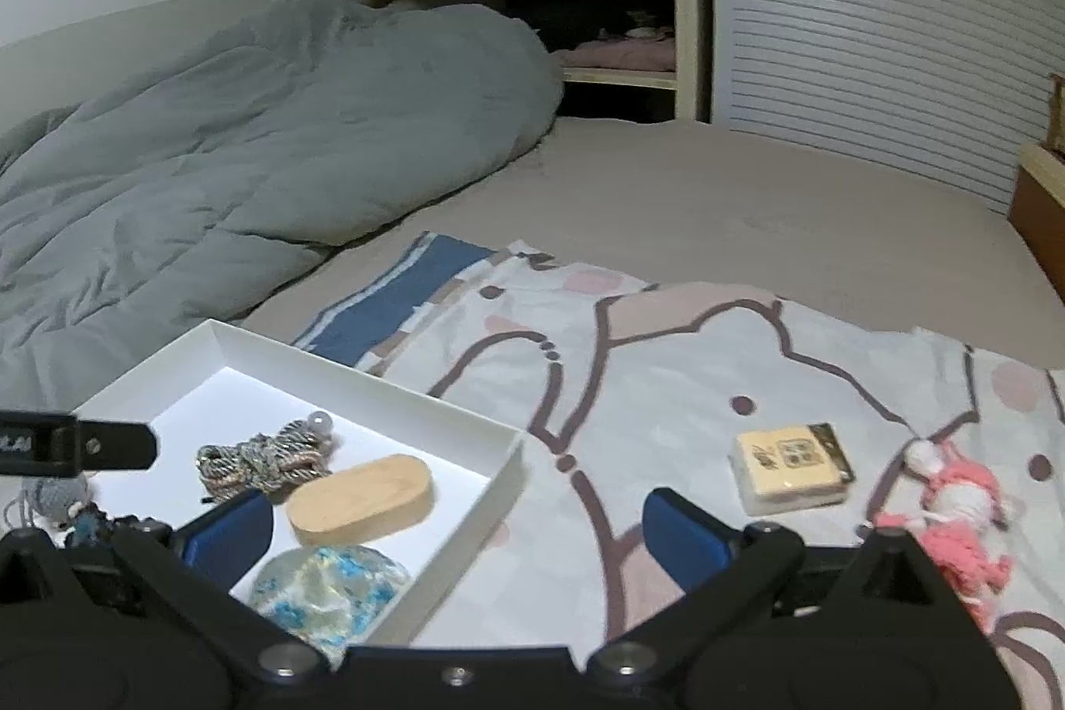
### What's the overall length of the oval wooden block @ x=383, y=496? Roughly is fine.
87 millimetres

